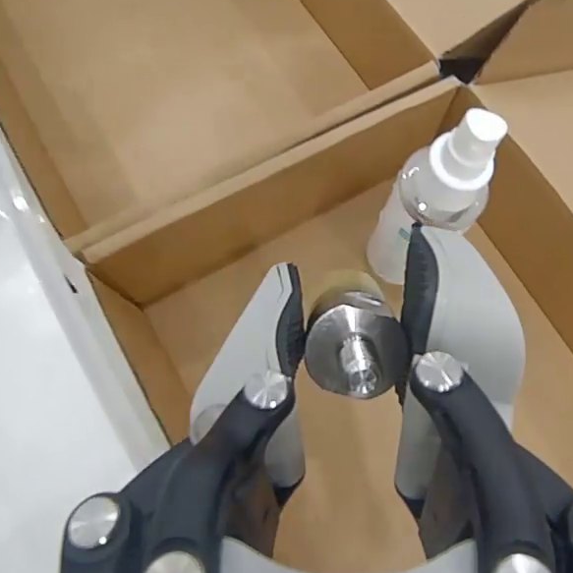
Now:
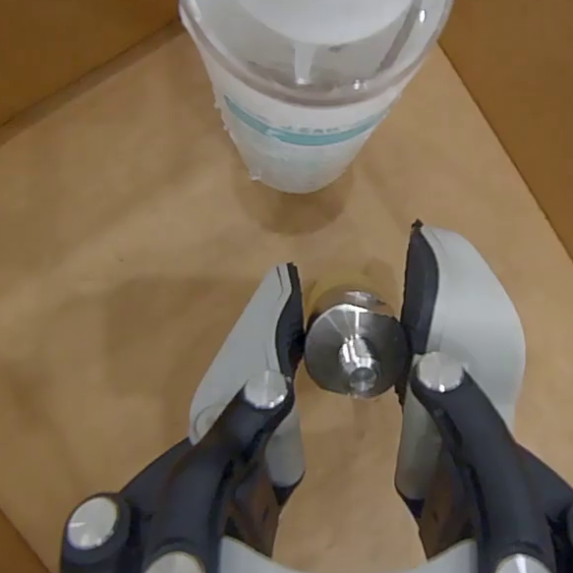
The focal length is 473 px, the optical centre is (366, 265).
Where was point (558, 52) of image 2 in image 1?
[533, 215]
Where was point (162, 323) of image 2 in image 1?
hidden
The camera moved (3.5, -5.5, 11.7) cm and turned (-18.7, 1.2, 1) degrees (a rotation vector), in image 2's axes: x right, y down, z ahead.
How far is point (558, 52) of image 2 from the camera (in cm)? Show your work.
In image 1: (533, 215)
Lens distortion: too large to triangulate
Depth by eye ~ 12.4 cm
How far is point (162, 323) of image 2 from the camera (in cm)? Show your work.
In image 1: hidden, so can't triangulate
Depth by eye ~ 15.1 cm
